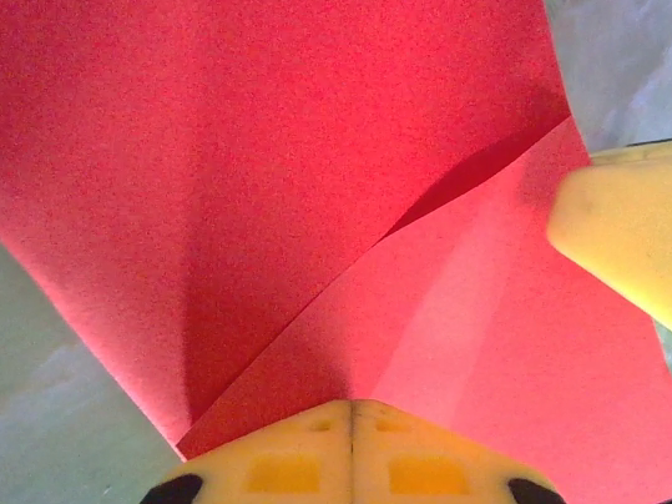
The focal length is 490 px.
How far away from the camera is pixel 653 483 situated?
120 mm

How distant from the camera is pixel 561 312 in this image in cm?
10.6

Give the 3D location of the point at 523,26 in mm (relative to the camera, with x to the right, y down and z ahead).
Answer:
(37, -44, 94)

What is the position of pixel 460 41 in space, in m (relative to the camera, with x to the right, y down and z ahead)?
(0.022, -0.037, 0.085)

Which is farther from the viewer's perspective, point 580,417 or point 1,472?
point 580,417

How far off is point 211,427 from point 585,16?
11.8cm

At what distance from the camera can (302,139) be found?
0.070 metres

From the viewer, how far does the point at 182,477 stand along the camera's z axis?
2.57 inches

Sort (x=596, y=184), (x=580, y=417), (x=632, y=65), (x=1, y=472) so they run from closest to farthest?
(x=1, y=472)
(x=596, y=184)
(x=580, y=417)
(x=632, y=65)

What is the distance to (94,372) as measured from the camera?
0.206ft

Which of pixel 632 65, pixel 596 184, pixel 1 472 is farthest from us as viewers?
pixel 632 65

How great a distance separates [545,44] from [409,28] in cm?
3.9

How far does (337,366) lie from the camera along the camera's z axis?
8.6cm

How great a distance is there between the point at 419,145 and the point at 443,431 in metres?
0.048

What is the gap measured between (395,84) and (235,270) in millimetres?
39

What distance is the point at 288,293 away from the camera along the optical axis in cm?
7.5

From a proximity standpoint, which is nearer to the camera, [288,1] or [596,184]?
[288,1]

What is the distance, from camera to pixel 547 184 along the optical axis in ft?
0.336

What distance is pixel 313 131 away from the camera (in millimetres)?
71

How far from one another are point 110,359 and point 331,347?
0.114 feet

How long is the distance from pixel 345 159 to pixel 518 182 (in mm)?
43

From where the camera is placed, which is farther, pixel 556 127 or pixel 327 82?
pixel 556 127

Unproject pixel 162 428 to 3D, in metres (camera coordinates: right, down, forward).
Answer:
(-0.025, 0.025, 0.071)
